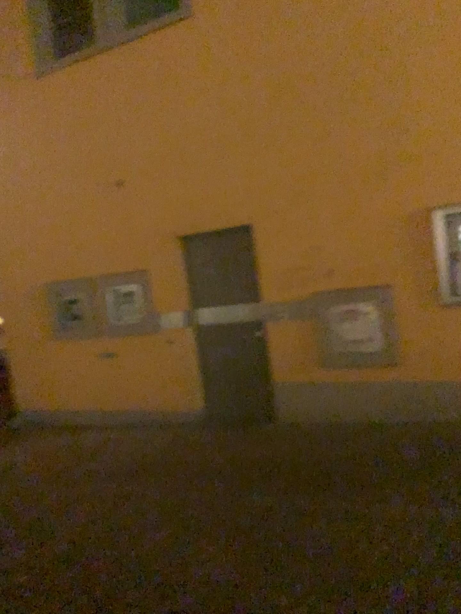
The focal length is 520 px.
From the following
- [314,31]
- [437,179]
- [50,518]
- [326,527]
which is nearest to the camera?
[326,527]

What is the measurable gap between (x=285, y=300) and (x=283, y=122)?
1.65m

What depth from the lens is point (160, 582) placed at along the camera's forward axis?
8.92 ft

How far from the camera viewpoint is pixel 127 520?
3.54 m

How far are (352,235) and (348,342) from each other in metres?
0.98

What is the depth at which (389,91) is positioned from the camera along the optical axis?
4.34 meters

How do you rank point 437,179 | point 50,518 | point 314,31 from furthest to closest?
1. point 314,31
2. point 437,179
3. point 50,518

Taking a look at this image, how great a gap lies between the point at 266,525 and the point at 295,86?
145 inches

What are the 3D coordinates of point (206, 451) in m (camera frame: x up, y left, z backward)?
(-1.38, 0.21, -4.74)

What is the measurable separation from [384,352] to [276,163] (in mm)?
2004

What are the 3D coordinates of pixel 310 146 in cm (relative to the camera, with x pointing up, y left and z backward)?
(139, -73, -470)

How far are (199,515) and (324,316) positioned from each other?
216cm

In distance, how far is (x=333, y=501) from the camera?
3359 mm

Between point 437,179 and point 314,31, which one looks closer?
point 437,179

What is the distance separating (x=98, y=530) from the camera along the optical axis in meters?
3.45

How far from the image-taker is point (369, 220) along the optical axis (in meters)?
4.54

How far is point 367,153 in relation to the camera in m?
4.48

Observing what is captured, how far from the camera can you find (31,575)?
298cm

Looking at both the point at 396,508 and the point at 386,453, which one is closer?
the point at 396,508

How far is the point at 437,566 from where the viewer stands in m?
2.55

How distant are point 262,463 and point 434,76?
3.41 metres

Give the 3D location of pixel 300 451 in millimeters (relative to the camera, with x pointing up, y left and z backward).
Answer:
(-1263, -592, -4348)

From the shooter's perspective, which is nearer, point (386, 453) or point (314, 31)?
point (386, 453)
